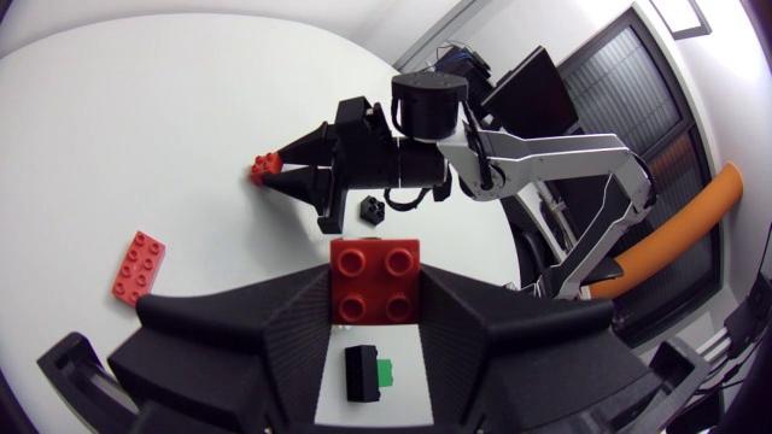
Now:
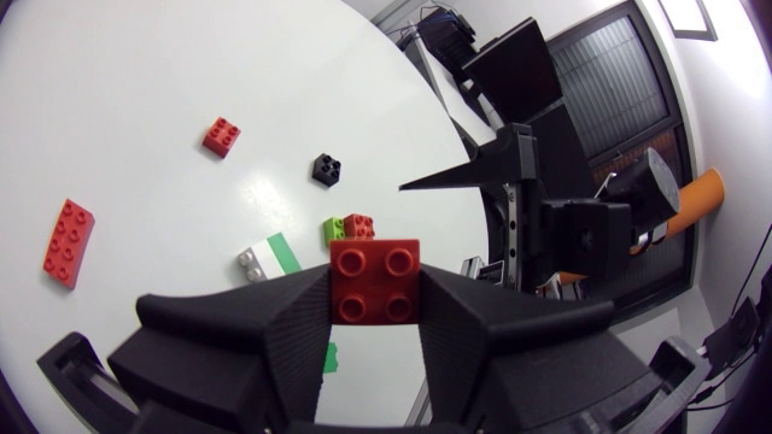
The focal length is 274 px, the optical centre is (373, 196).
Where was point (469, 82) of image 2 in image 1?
[489, 117]
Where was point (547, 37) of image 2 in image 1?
[557, 63]
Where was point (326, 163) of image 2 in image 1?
[372, 204]
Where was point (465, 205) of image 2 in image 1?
[497, 237]
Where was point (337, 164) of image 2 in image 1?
[381, 205]
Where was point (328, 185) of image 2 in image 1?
[375, 223]
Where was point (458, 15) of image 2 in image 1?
[473, 51]
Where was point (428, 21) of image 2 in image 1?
[445, 60]
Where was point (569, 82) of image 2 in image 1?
[584, 103]
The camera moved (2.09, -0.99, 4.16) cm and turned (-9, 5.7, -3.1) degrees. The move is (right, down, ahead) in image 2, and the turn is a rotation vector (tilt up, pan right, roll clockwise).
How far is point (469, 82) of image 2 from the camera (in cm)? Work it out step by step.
In image 1: (489, 117)
Lens distortion: too large to triangulate
Depth ≈ 148.6 cm
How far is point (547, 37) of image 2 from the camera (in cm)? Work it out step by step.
In image 1: (557, 63)
Lens distortion: too large to triangulate
Depth ≈ 150.8 cm
